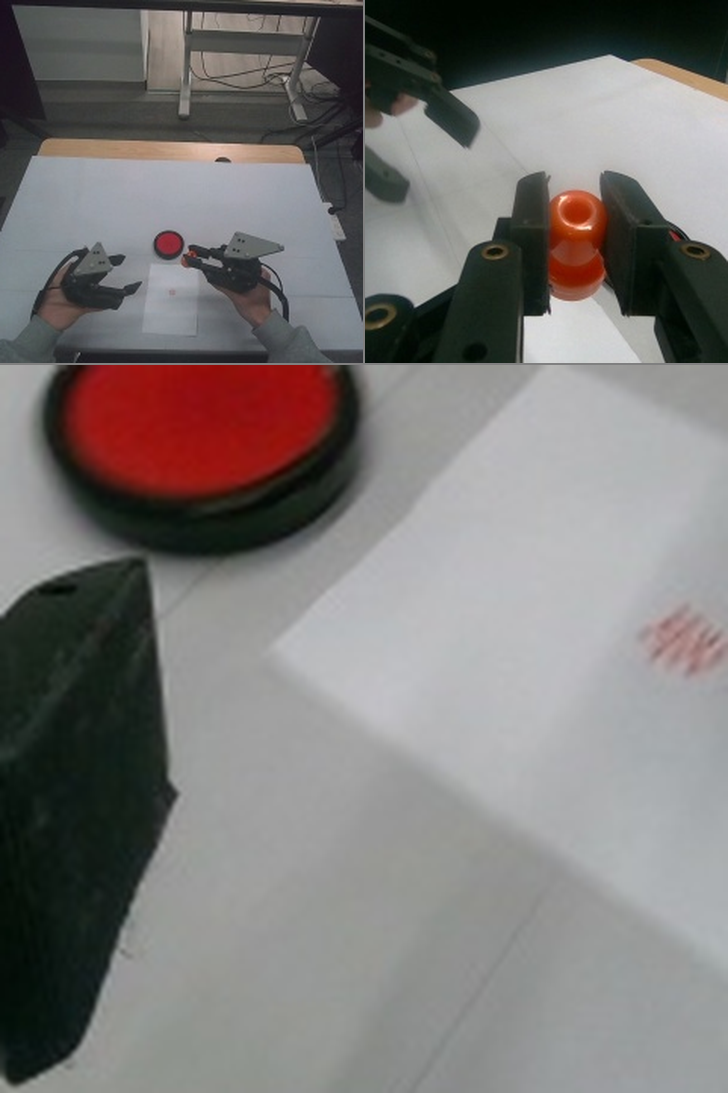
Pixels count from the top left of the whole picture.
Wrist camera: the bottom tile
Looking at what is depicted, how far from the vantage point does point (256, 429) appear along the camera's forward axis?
0.218 meters

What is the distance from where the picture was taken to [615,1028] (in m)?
0.164

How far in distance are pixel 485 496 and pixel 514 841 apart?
81 mm

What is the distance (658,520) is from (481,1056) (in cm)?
11.9

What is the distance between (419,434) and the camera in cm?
23.3

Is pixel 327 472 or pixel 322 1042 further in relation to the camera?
pixel 327 472

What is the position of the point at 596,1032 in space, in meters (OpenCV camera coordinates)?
(0.037, 0.049, 0.164)

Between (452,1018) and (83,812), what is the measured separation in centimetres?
9.6

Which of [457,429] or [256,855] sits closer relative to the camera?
[256,855]

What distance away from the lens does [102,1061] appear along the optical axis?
0.164m

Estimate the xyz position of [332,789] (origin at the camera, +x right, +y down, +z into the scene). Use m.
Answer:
(-0.005, 0.011, 0.188)

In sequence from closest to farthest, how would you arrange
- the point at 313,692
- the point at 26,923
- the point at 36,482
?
1. the point at 26,923
2. the point at 313,692
3. the point at 36,482

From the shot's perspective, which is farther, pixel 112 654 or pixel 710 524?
pixel 710 524

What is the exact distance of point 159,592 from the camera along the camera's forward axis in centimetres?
21.2

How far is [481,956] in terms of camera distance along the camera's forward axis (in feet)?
0.562

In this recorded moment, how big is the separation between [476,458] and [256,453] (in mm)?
49

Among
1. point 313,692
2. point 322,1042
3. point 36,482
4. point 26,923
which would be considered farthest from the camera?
point 36,482

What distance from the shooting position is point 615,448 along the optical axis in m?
0.230

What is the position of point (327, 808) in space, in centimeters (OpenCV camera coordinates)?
(-0.6, 1.4, 18.6)

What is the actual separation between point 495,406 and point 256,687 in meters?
0.092

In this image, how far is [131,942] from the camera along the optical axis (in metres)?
0.174

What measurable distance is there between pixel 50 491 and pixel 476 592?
0.094 m

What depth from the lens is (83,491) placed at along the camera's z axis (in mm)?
209
